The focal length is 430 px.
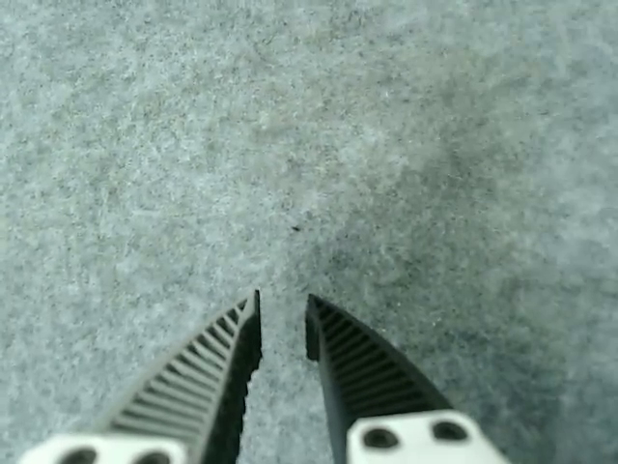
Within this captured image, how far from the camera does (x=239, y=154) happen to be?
187 millimetres

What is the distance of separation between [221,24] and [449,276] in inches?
6.03

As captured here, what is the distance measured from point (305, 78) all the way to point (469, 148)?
75 millimetres

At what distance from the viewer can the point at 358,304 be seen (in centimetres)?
16.2

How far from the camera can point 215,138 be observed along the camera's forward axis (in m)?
0.191

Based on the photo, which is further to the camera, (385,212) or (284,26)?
(284,26)

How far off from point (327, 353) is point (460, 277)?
72mm

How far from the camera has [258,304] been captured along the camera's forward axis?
0.416 ft

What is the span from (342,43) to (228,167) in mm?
73

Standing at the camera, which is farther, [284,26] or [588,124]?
[284,26]

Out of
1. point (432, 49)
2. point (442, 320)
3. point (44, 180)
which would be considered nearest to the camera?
point (442, 320)

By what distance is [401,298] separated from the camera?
0.160 metres

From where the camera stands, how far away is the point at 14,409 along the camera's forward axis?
178 mm

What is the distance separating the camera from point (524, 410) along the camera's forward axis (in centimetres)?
14.4

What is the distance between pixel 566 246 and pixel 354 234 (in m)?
0.074

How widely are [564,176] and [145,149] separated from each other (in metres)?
0.171

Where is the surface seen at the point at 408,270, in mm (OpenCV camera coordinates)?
(38, 14, 162)

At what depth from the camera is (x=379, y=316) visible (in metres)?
0.160

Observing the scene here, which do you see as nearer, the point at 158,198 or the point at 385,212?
the point at 385,212

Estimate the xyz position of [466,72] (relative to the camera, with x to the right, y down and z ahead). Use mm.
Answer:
(64, -64, 176)

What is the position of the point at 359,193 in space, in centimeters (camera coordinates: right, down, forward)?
(2.1, -1.5, 17.3)

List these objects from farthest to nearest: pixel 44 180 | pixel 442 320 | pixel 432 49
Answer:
pixel 44 180, pixel 432 49, pixel 442 320

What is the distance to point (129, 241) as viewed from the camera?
0.613ft
